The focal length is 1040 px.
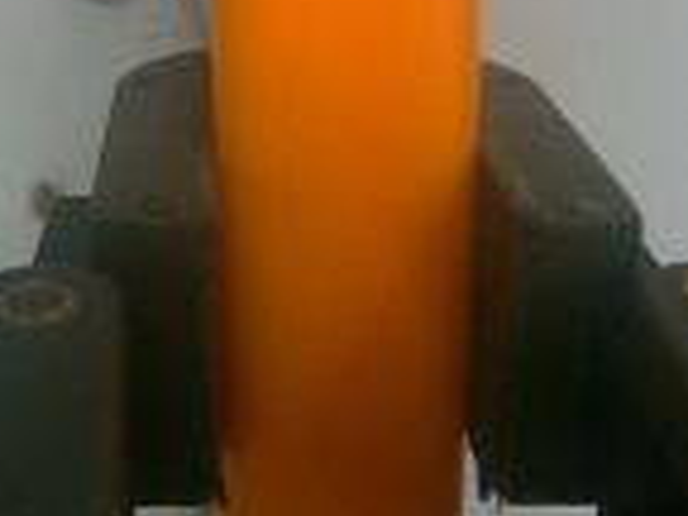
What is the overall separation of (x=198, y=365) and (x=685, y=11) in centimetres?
12.7

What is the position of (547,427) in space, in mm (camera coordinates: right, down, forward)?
(15, 13, 82)

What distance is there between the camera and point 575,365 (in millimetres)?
80

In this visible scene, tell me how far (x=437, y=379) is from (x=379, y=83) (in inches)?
0.98

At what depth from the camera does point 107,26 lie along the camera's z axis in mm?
154

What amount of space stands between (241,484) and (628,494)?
1.20 inches

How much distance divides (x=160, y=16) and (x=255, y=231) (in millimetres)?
84

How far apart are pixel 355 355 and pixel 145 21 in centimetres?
8.8

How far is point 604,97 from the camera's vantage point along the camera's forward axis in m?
0.170

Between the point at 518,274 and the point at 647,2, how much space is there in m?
0.110

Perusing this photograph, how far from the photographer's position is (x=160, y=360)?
77mm

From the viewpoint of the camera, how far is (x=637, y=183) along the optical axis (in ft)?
0.563

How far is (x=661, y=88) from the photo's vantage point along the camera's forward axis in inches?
6.79

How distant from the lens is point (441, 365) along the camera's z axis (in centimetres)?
8.7

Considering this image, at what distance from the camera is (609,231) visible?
76mm

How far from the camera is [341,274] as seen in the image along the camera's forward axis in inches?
3.27

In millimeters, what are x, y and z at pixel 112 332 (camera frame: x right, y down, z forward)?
(-15, 5, 68)

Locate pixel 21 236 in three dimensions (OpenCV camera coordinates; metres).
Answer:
(-0.048, -0.003, 0.151)
